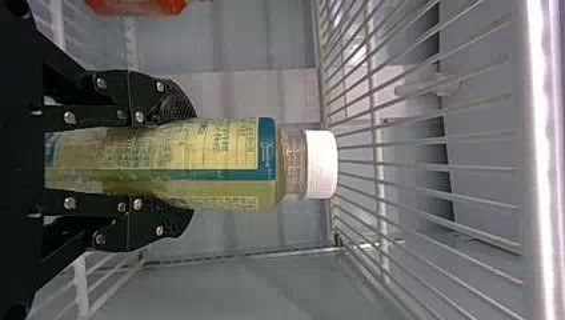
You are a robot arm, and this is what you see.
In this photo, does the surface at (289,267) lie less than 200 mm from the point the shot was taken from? No
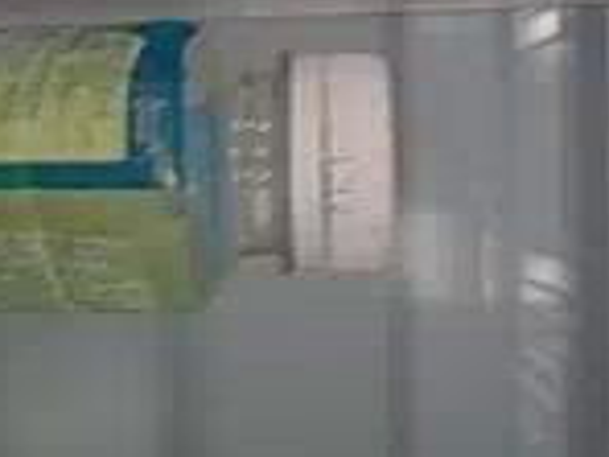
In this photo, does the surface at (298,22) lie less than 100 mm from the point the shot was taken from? No
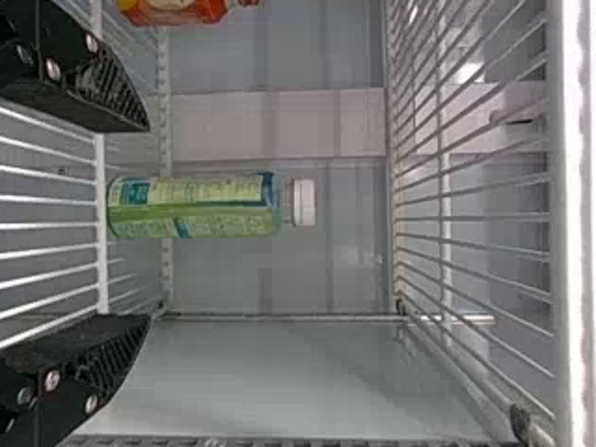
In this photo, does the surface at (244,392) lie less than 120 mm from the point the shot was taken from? No
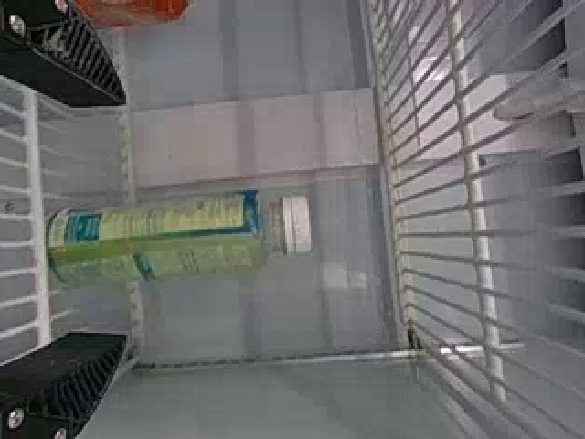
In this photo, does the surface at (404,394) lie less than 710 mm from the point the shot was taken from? Yes
